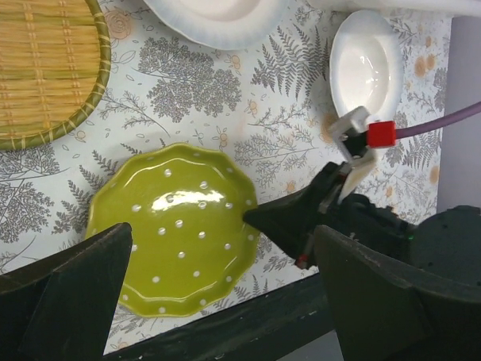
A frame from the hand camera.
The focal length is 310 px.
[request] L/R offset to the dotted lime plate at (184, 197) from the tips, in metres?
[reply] 0.044 m to the left.
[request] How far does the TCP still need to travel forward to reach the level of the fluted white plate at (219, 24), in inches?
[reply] Approximately 10.4 in.
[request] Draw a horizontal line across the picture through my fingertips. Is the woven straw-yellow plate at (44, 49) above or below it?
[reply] Above.
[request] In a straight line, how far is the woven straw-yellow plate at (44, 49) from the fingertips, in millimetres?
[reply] Approximately 243 mm.
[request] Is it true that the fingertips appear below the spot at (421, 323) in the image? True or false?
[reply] False.
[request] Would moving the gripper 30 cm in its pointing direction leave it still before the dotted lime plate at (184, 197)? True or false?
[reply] False.
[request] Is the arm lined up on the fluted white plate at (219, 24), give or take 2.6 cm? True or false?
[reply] True.
